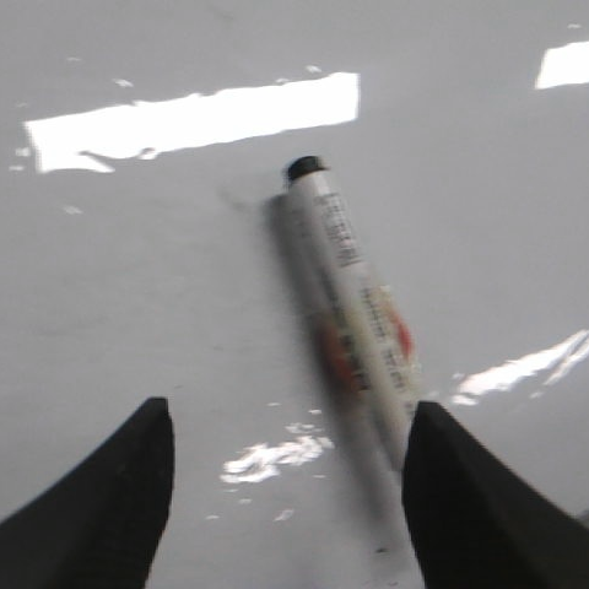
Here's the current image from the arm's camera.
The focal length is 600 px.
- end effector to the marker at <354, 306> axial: 8 centimeters.
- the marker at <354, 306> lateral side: Right.
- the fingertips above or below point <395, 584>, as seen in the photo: Above.
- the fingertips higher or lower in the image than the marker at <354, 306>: Lower.
